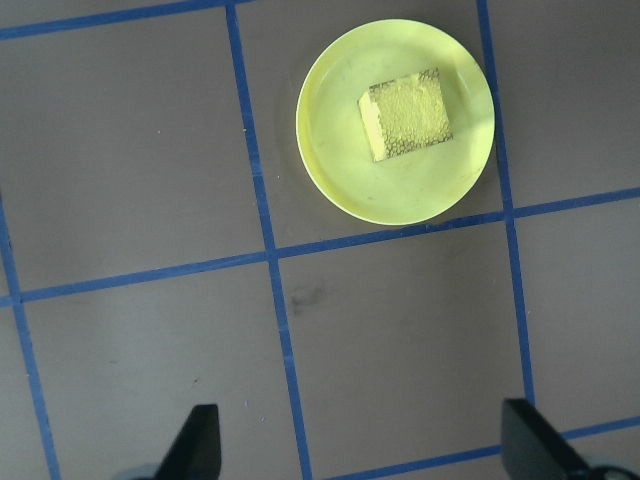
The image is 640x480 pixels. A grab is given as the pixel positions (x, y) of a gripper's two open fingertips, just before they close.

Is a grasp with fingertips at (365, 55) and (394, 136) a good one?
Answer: No

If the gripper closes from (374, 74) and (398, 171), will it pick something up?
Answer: Yes

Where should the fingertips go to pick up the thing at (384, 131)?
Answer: [[358, 130], [446, 105]]

